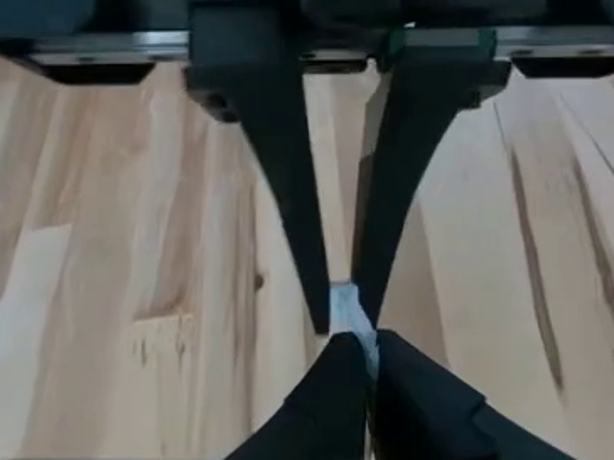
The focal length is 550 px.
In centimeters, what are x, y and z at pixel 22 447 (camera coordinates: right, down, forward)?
(-15.1, 11.6, 28.0)

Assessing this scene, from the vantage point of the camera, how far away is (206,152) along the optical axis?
0.369 meters

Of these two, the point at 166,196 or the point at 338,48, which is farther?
the point at 166,196

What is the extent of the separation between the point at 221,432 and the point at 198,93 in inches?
7.18

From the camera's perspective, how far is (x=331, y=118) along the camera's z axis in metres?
0.360

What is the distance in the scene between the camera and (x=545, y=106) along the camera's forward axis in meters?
0.327

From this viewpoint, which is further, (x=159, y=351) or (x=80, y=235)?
(x=80, y=235)

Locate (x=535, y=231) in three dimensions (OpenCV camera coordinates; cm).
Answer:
(11.9, 0.1, 28.5)

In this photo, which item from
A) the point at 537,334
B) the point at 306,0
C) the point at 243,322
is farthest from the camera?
the point at 243,322

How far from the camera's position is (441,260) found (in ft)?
0.944

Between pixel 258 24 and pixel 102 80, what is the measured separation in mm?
71

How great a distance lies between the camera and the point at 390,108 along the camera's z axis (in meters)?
0.139

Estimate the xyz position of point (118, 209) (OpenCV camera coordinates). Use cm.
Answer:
(-12.4, -1.3, 35.9)

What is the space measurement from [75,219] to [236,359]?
16.2cm

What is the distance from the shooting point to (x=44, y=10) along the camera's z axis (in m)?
0.127

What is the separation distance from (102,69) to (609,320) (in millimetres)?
237

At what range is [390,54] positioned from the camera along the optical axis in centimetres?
14.0

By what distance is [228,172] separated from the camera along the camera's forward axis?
35.5 centimetres

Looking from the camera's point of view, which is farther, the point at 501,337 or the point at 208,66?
the point at 501,337

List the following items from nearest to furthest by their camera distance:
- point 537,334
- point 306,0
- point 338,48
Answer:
point 306,0 → point 338,48 → point 537,334

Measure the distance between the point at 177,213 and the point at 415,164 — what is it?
0.228 m

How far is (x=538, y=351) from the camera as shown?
0.250 meters

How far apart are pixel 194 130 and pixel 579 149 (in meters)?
0.243
